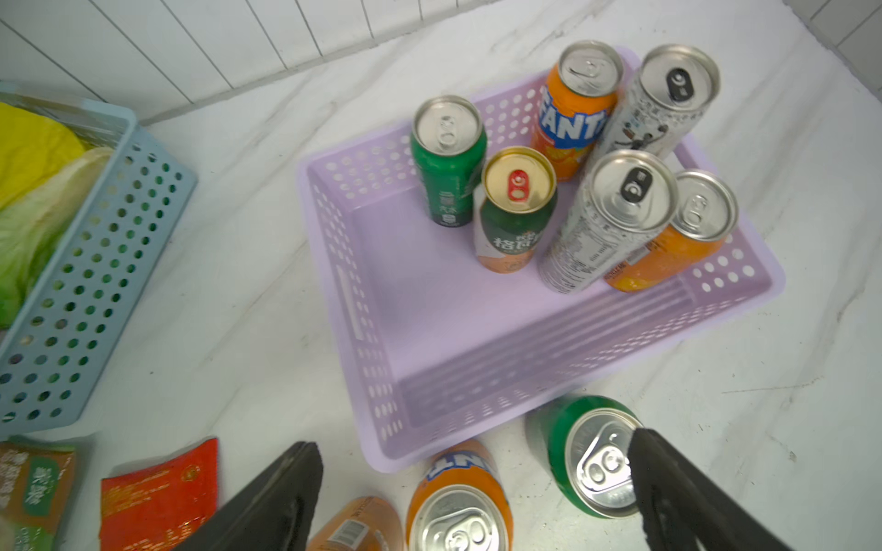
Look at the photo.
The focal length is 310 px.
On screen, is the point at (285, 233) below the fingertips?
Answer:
no
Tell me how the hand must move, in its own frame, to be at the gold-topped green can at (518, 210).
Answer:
right 0.045 meters, up 0.028 meters and forward 0.154 meters
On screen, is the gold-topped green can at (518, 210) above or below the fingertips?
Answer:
above
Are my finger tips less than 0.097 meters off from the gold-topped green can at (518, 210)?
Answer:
no
